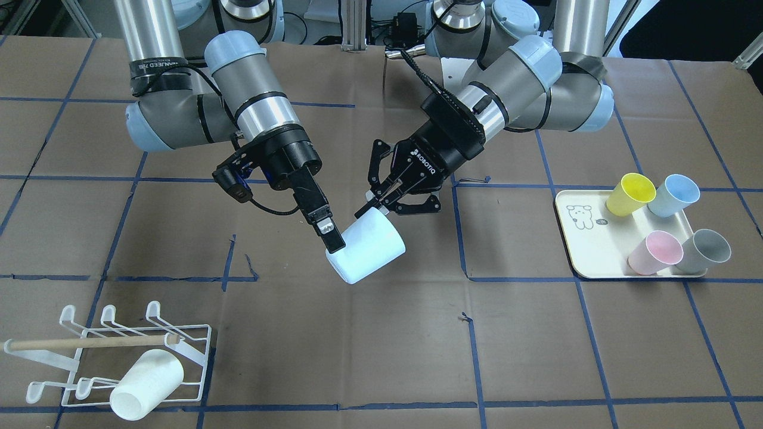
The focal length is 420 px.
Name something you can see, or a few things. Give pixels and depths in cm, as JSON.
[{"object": "aluminium frame post", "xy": [353, 12], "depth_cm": 109.1}]
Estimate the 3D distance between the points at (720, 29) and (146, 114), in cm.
243.4
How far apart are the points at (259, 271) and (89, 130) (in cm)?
58.1
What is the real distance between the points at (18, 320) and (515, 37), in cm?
115.9
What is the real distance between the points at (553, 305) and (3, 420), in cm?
100.7
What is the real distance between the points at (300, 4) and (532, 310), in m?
2.200
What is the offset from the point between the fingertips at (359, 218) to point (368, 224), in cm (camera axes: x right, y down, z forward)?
1.3, 0.7, -2.8
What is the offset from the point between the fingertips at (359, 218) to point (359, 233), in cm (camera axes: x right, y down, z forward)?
0.3, 1.9, -3.3
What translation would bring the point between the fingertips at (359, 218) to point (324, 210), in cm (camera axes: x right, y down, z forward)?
-3.5, -1.0, -8.1
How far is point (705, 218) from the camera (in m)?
0.974
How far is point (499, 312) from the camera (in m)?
0.835
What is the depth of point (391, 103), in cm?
110.5
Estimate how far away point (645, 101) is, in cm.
115.9
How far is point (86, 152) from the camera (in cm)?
98.4
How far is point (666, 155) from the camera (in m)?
1.055
